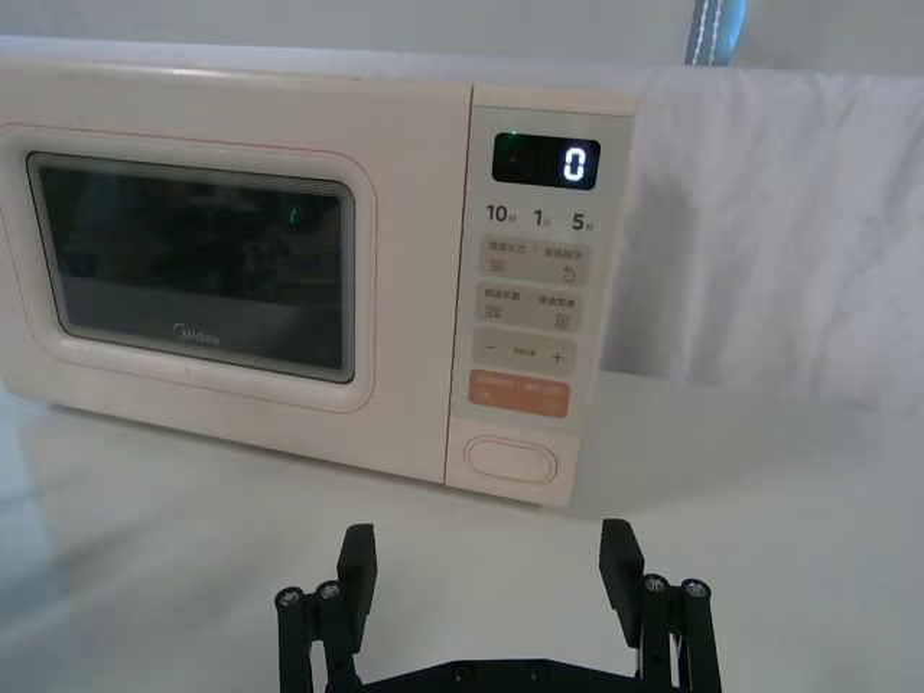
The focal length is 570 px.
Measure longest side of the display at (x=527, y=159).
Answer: I make the display at (x=527, y=159) about 5.2 cm.
